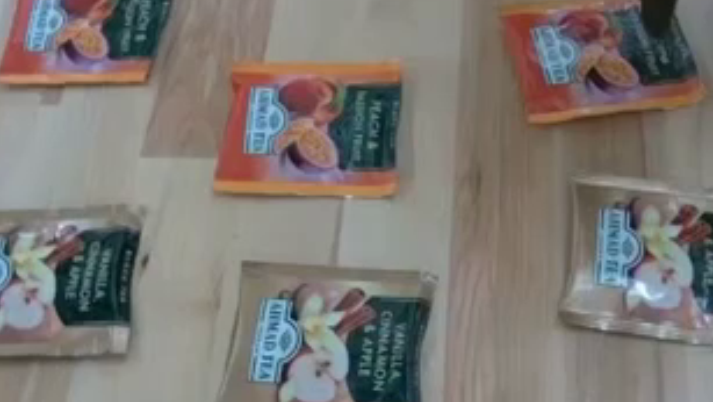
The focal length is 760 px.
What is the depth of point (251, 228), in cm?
30.4
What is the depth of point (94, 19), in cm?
34.6
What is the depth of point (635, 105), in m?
0.313
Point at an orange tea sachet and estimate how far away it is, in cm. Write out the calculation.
Location: (89, 15)
Endpoints: (11, 30), (164, 26)
Apparent span = √((164 − 11)² + (30 − 26)²) = 153 px
Actual span ≈ 7.3 cm
Depth = focal length × actual span / apparent span = 760 × 7.3 / 153 = 36.3 cm
